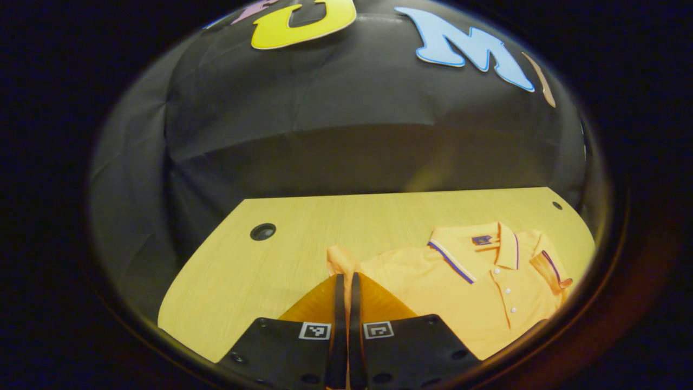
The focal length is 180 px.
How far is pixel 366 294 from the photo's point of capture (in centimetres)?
9.9

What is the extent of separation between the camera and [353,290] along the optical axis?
0.106 m

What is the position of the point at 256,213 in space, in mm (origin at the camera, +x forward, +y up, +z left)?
(363, -35, 209)

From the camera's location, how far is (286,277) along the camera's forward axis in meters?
0.207

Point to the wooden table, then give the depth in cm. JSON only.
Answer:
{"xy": [243, 271], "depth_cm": 21.1}

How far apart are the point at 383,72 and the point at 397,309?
16.92 inches

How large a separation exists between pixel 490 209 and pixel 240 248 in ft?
1.737

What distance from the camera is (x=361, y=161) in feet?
1.228

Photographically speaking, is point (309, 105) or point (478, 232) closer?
point (478, 232)

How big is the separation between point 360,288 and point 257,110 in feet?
1.489

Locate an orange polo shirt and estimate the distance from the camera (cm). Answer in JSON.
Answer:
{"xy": [433, 281], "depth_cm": 17.8}

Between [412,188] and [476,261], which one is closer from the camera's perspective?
[476,261]

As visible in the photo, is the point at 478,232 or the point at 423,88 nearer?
the point at 478,232

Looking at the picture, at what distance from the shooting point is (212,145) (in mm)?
383

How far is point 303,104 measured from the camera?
12.59 inches

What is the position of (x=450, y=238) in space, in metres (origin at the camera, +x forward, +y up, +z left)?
(0.229, -0.067, -0.161)

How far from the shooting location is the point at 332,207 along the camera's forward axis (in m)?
0.363

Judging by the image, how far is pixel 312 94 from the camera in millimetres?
307

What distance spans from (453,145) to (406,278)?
13.29 inches
